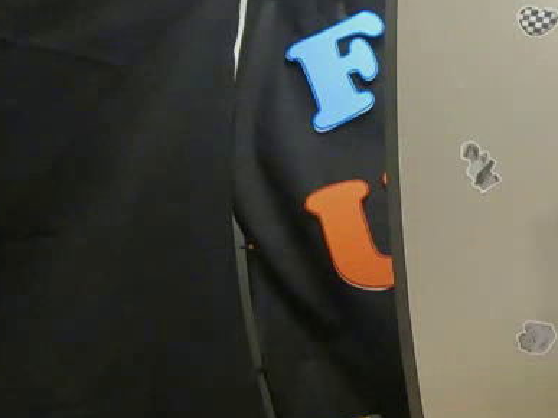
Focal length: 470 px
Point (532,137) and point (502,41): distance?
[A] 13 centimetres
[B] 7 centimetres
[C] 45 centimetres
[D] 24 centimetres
[A] 13 centimetres
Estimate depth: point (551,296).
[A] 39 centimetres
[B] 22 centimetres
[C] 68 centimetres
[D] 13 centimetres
[A] 39 centimetres
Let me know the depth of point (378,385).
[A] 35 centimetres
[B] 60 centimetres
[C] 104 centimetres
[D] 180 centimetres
[C] 104 centimetres
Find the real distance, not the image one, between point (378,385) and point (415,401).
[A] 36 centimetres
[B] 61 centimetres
[B] 61 centimetres
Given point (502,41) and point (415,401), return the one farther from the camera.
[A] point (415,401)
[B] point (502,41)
[A] point (415,401)
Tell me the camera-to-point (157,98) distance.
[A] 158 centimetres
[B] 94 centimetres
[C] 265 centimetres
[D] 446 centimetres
[B] 94 centimetres
